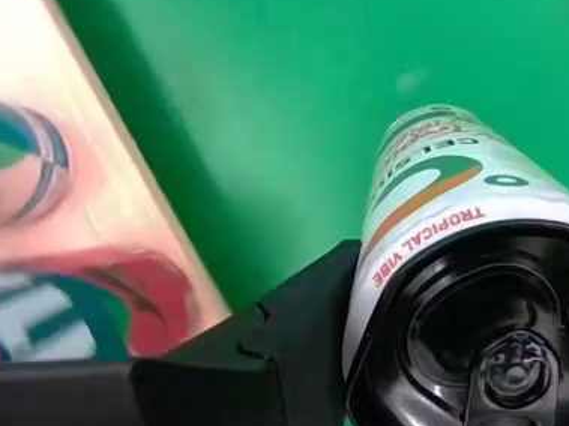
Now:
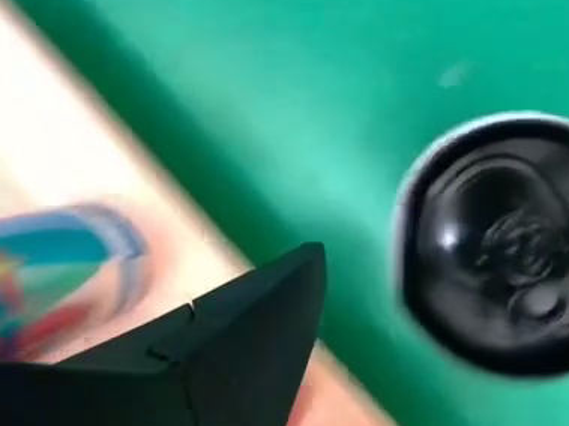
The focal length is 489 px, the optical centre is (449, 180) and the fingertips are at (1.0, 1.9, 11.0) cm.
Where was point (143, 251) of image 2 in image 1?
[65, 163]
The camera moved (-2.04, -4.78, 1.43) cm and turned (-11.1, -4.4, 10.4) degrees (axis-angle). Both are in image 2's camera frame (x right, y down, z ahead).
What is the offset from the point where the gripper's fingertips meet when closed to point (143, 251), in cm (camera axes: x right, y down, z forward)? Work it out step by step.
Match in image 1: (65, 163)
Lens distortion: small
Corrected for the turn = (65, 163) rotated by (11.1, 4.4, -10.4) degrees = (113, 135)
Parallax in y = 135 - 251 = -116 px
Pixels from centre = 135 - 180 = -45 px
Depth = (focal length * move down - pixels from centre * move ahead) / parallax = (489 * (-4.78) - (-45) * 1.43) / (-116) = (-2337.42 - (-64.35)) / (-116) = -2273.07 / (-116) = 19.6 cm
Right of the camera ≈ -12.4 cm
Down from the camera ≈ 2.9 cm
Offset = (right, down, depth) - fingertips = (-12.4, 2.9, 19.6) - (1.0, 1.9, 11.0) = (-13.4, 1.0, 8.6) cm
Between the fingers? no
